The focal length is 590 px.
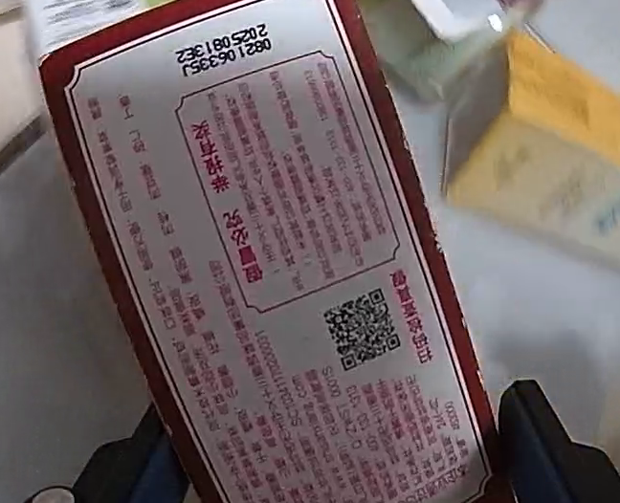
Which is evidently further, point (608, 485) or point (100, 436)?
point (100, 436)

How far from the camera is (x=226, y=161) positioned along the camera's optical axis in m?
0.09

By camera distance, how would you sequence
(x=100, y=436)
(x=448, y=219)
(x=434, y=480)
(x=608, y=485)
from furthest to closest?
(x=448, y=219) → (x=100, y=436) → (x=434, y=480) → (x=608, y=485)

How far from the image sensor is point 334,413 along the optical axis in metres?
0.10

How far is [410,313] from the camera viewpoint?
98 mm

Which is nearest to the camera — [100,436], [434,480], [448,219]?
[434,480]

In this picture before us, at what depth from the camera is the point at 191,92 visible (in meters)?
0.09

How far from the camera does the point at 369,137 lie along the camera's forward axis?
96mm

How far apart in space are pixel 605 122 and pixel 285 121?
0.14 meters

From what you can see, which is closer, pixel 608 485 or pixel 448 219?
pixel 608 485

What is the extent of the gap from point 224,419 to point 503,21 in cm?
14.3

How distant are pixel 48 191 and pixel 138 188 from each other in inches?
3.89

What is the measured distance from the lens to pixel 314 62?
94 millimetres

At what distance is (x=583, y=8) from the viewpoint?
0.818 ft

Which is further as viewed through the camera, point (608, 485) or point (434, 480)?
point (434, 480)

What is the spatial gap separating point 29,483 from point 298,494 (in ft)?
0.30

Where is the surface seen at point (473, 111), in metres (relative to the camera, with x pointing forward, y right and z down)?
(0.197, 0.056, -0.049)

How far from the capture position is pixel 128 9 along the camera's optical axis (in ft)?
0.52

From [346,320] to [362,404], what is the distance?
0.01m

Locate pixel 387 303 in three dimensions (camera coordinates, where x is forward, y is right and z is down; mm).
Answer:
(97, 13, 9)

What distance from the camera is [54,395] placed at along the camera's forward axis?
0.500 ft

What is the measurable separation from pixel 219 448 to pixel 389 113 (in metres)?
0.06

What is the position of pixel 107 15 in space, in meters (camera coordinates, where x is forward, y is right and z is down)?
(0.155, -0.059, -0.068)
